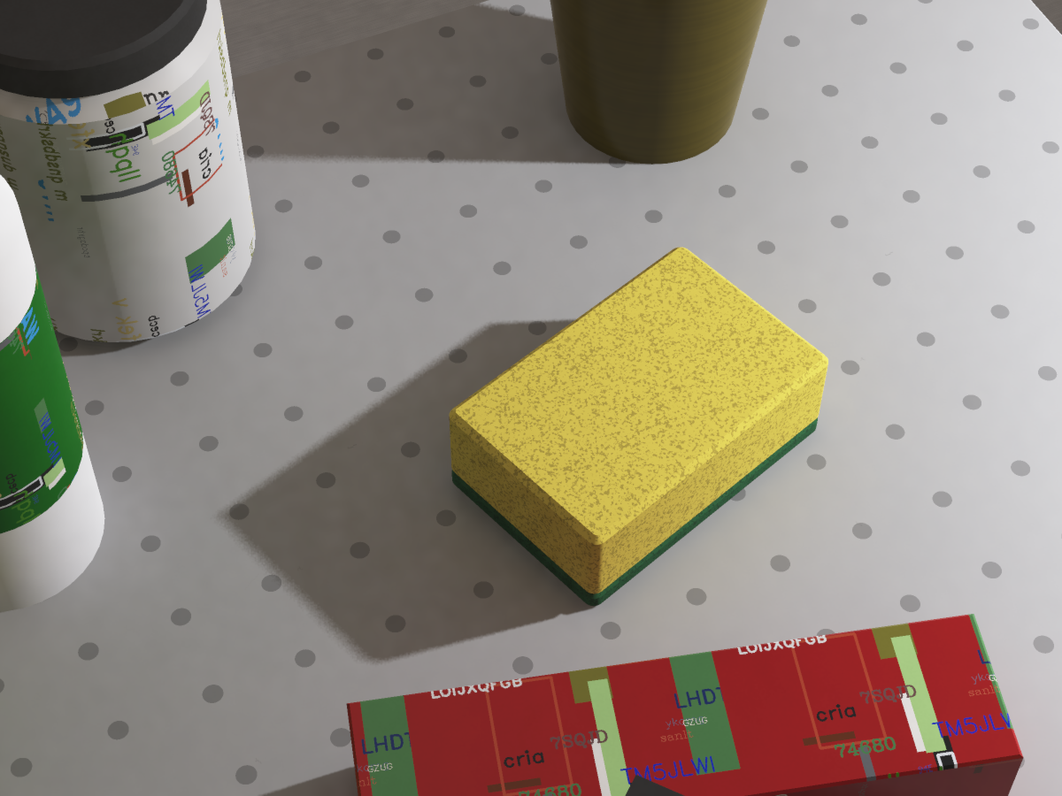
Q1. What depth does the camera see the sponge at (635, 423) at in cm? Round it. Spell it out.
A1. Sixty-three centimetres

Q2. farther from camera: the surface at (12, 380) than the surface at (668, 35)? Return a boolean.
A2. False

Q3. Please identify which of the surface at (242, 210) and the surface at (77, 786) is nearest the camera.
A3. The surface at (77, 786)

Q4. In this image, which is closer: the surface at (15, 289) or the surface at (820, 521)?
A4. The surface at (15, 289)

Q5. Has the surface at (215, 561) got more than 40 centimetres of space between it and the camera? Return a boolean.
A5. True

Q6. Measure how far the sponge at (635, 423) and the surface at (242, 210) are from each other. I need it in cm. Round it. Spell it out.
A6. Sixteen centimetres

